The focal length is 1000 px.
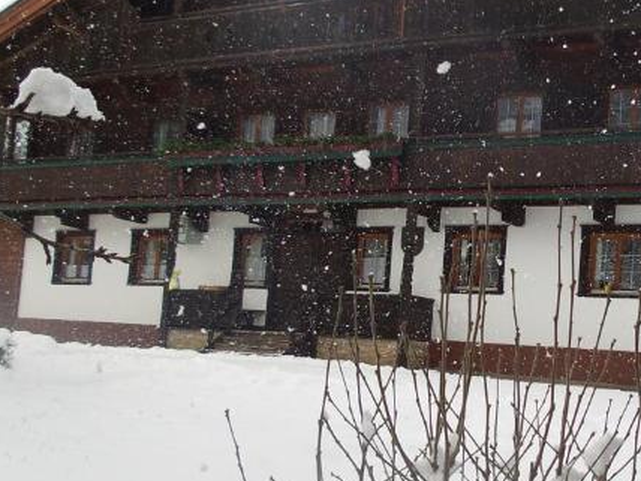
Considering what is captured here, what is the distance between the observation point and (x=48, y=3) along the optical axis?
1969 cm

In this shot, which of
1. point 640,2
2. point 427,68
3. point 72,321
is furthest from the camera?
point 72,321

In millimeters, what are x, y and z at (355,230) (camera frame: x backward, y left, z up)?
(-16974, -607, 178)

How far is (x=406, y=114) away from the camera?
17184 mm

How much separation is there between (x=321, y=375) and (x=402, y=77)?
22.1 ft

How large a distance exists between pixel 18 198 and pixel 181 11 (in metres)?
4.97

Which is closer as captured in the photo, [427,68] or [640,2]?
[640,2]

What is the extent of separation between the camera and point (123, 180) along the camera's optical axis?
739 inches

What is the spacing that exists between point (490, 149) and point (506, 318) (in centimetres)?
259

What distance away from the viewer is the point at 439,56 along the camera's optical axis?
53.4ft

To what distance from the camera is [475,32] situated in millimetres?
15173

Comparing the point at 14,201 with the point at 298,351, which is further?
the point at 14,201

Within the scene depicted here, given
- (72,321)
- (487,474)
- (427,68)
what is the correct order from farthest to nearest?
(72,321) → (427,68) → (487,474)

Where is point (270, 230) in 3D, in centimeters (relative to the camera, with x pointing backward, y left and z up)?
(-1781, 86, 18)

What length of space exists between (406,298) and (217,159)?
13.7 feet

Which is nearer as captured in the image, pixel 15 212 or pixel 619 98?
pixel 619 98

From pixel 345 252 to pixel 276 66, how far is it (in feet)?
12.1

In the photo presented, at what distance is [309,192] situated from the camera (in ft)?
53.5

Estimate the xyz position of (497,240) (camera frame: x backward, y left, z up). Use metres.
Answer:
(-15.73, -2.83, 0.00)

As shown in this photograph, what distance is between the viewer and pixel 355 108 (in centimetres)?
1778

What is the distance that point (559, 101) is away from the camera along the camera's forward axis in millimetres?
15521

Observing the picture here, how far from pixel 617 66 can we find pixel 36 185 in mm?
11420

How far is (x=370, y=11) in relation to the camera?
16.3 metres
